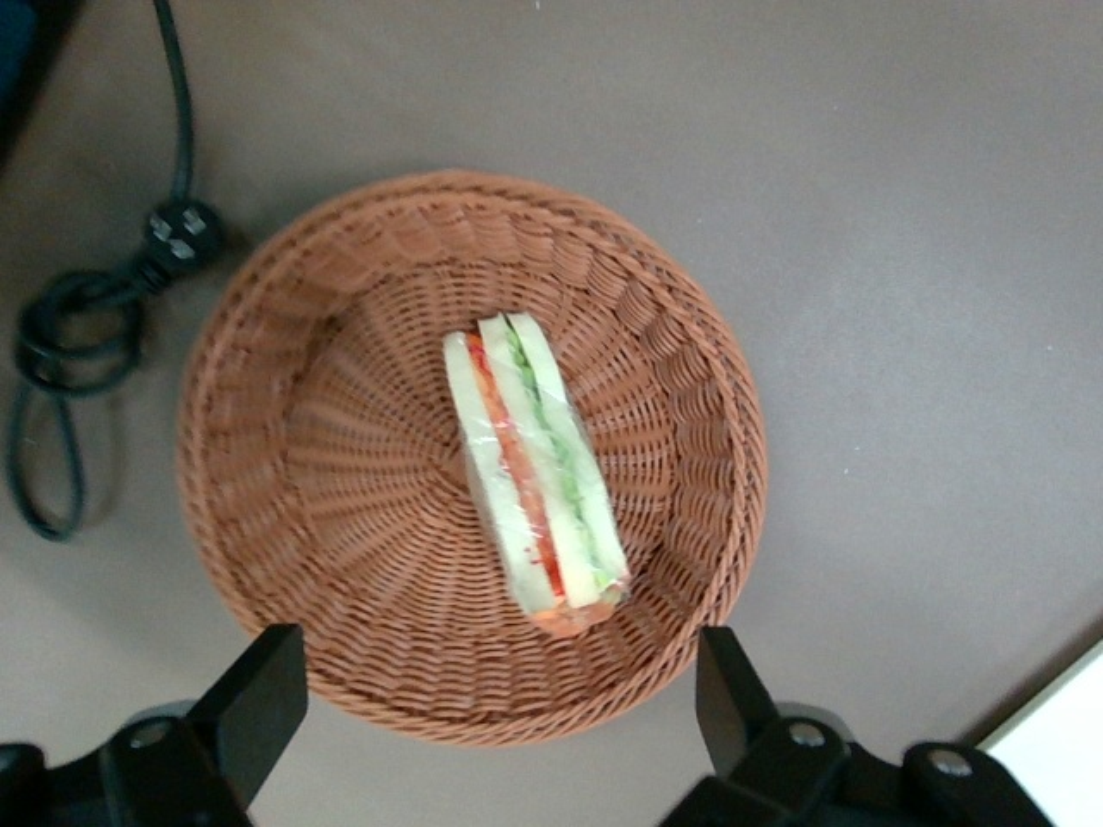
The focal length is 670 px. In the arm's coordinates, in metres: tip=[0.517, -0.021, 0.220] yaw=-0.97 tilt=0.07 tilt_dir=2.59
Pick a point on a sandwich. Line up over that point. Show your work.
Sandwich: at (531, 469)
Going straight down, the gripper lands at: (543, 495)
Gap right in the image ≈ -0.007 m
Gap up in the image ≈ 0.008 m
Image right, in the arm's axes = (cos(yaw), sin(yaw)) = (cos(-0.97), sin(-0.97)) = (0.565, -0.825)
Image up, in the arm's axes = (-sin(yaw), cos(yaw)) = (0.825, 0.565)
Move = gap right × image right + gap up × image up = -0.007 × (0.565, -0.825) + 0.008 × (0.825, 0.565) = (0.003, 0.010) m
New position = tip + move = (0.517, -0.021) + (0.003, 0.010) = (0.520, -0.011) m
Distance to move = √(0.003² + 0.010²) = 0.010 m
Lined up before the move (within 0.02 m)? 0.010 < 0.02, so yes
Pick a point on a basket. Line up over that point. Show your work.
Basket: at (311, 569)
Going straight down, the gripper lands at: (543, 495)
Gap right in the image ≈ -0.142 m
Gap up in the image ≈ -0.073 m
Image right, in the arm's axes = (cos(yaw), sin(yaw)) = (cos(-0.97), sin(-0.97)) = (0.565, -0.825)
Image up, in the arm's axes = (-sin(yaw), cos(yaw)) = (0.825, 0.565)
Move = gap right × image right + gap up × image up = -0.142 × (0.565, -0.825) + (-0.073) × (0.825, 0.565) = (-0.140, 0.076) m
New position = tip + move = (0.517, -0.021) + (-0.140, 0.076) = (0.377, 0.055) m
Distance to move = √((-0.140)² + 0.076²) = 0.159 m
Lined up before the move (within 0.02 m)? 0.159 ≥ 0.02, so no
